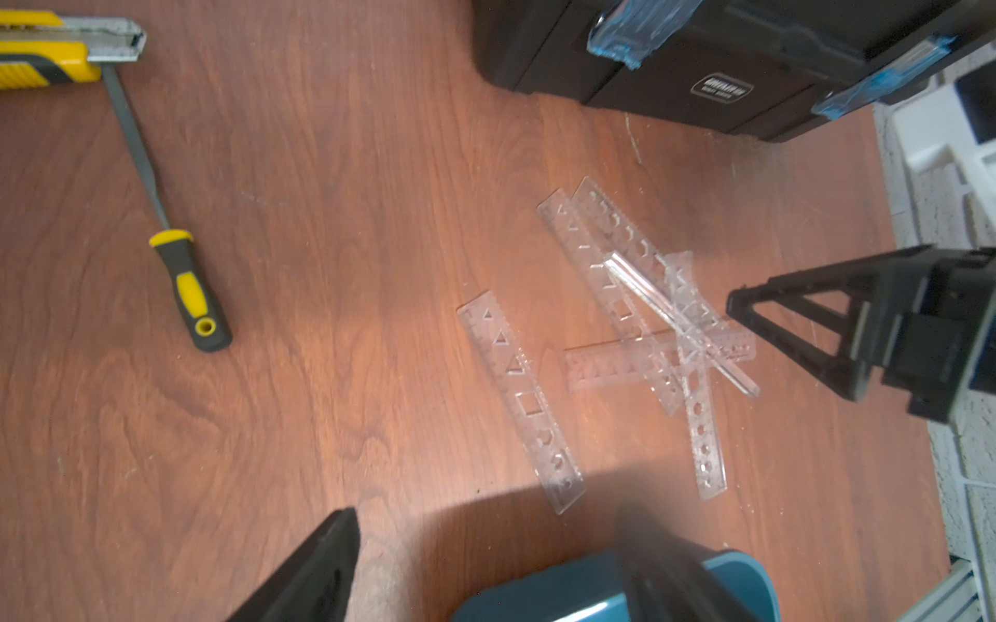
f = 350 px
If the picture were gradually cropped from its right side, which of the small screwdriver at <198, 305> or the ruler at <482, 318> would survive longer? the small screwdriver
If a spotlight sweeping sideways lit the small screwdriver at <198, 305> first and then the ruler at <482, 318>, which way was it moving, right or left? right
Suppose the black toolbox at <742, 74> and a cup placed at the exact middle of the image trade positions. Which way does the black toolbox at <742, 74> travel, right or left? left
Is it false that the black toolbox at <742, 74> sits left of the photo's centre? yes
